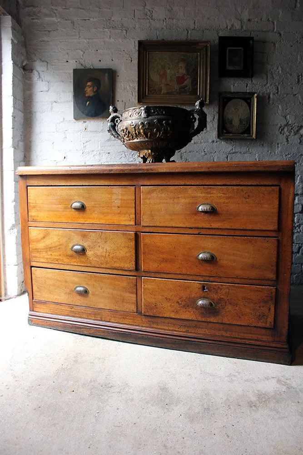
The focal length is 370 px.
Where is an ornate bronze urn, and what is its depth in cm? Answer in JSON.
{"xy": [156, 129], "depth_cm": 204.0}
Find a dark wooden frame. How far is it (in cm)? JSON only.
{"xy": [174, 49], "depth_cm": 268.0}
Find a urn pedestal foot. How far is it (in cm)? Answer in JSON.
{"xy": [156, 155], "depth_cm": 214.8}
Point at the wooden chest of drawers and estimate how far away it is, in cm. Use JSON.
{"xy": [162, 255], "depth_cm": 195.3}
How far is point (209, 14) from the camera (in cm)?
267.8
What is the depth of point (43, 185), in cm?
211.9
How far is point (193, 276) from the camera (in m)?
1.93
